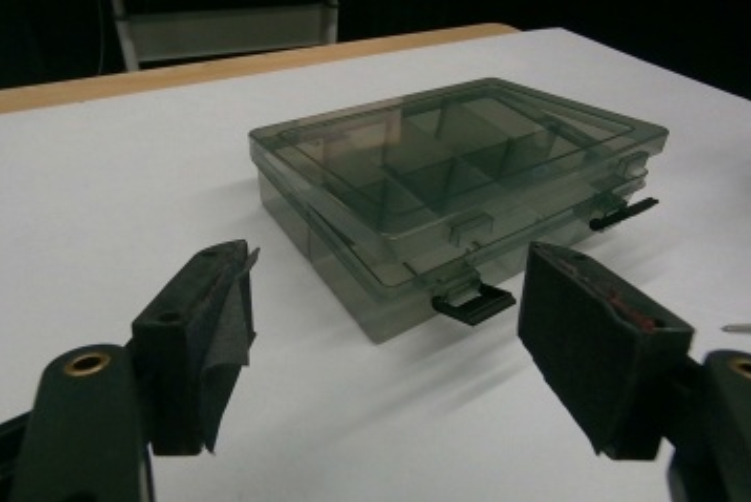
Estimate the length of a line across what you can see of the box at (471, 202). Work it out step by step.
Physical size ~ 19.6 cm
Opposite edges: (294, 241), (644, 164)
Apparent size = sqrt((644 - 294)**2 + (241 - 164)**2) = 358 px
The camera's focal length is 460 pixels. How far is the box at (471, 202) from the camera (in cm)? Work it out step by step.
Distance from the camera = focal length * physical size / apparent size = 460 * 19.6 / 358 = 25.2 cm
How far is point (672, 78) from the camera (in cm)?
51.4
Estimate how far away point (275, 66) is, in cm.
50.0
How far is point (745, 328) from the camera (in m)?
0.235
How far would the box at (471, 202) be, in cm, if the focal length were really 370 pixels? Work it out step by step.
Distance from the camera = focal length * physical size / apparent size = 370 * 19.6 / 358 = 20.3 cm
